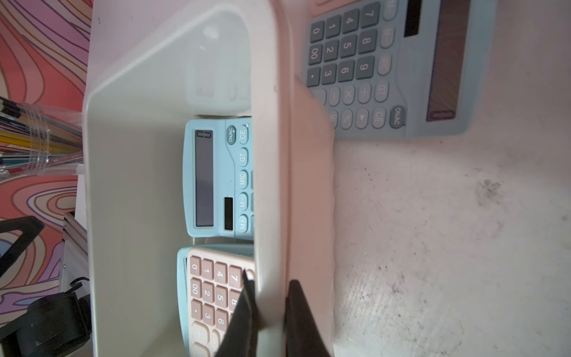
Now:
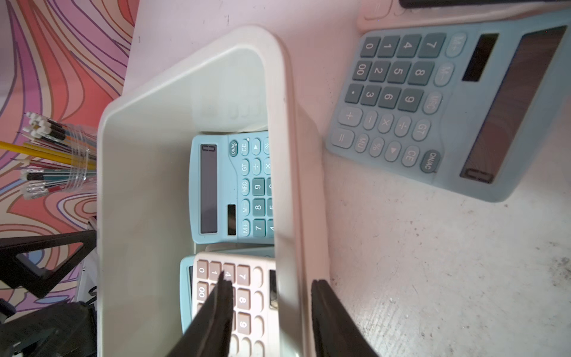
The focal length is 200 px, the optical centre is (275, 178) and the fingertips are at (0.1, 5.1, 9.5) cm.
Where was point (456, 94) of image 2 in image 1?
[402, 50]
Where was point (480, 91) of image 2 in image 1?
[422, 41]
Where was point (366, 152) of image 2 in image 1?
[338, 127]
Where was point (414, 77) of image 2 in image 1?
[362, 46]
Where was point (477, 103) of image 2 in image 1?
[422, 53]
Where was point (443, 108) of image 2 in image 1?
[395, 66]
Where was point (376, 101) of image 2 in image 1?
[335, 78]
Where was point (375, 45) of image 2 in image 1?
[321, 28]
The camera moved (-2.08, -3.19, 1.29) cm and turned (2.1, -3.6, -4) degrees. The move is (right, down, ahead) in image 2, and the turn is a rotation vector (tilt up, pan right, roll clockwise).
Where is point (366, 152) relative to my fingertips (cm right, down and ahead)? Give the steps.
Same point in image 1: (338, 127)
Lens distortion: small, but non-square pixels can throw off triangulation
Depth by eye ≈ 20.0 cm
Right of the camera ≈ 9.1 cm
Down from the camera ≈ -2.4 cm
Offset = (right, down, depth) − fingertips = (9.1, -2.4, 20.0) − (0.1, 5.1, 9.5) = (9.0, -7.5, 10.5) cm
Between the fingers? no
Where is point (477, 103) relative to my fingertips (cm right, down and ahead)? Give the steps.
Same point in image 1: (422, 53)
Lens distortion: small
Corrected for the turn = (422, 53) rotated by (-2.1, 3.6, 4) degrees = (447, 68)
Disparity in y = 68 − 103 = -35 px
Pixels from centre = 68 − 178 = -110 px
Depth = (focal length × move down − pixels from centre × move ahead) / disparity = (200 × (-3.19) − (-110) × 1.29) / (-35) = (-638 − (-141.9)) / (-35) = -496.1 / (-35) = 14.2 cm
Right of the camera ≈ 14.4 cm
Down from the camera ≈ -4.9 cm
Offset = (right, down, depth) − fingertips = (14.4, -4.9, 14.2) − (0.1, 5.1, 9.5) = (14.3, -10.0, 4.7) cm
Between the fingers? no
